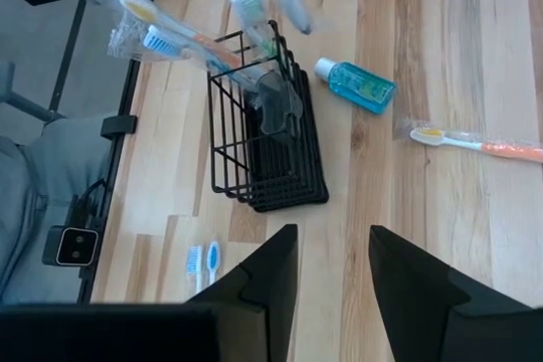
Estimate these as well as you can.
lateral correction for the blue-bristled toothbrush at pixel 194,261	Left.
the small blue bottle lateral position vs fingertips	2.0 inches right.
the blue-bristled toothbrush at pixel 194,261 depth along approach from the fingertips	8.3 inches.
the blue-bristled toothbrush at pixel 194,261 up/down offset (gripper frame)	6.0 inches down.
